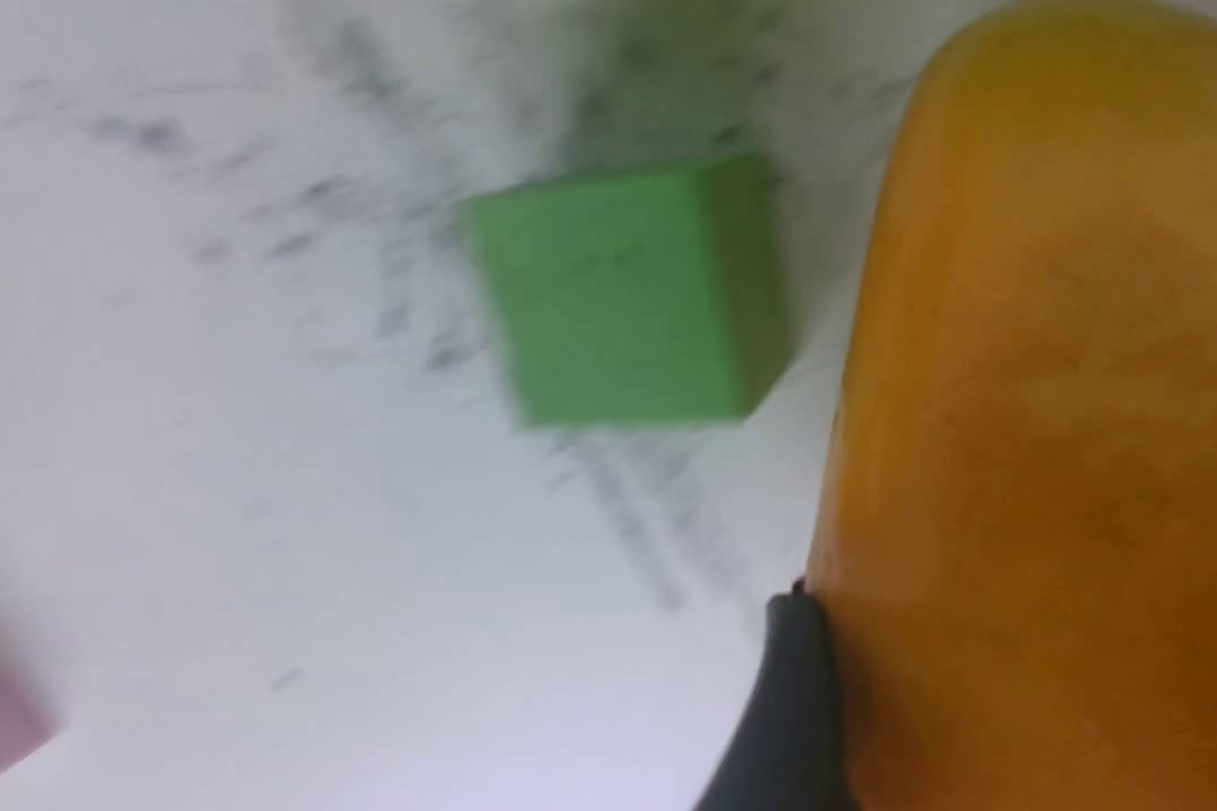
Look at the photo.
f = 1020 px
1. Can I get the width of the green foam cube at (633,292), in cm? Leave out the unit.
4.5
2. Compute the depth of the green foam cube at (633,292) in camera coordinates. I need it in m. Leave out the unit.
0.134
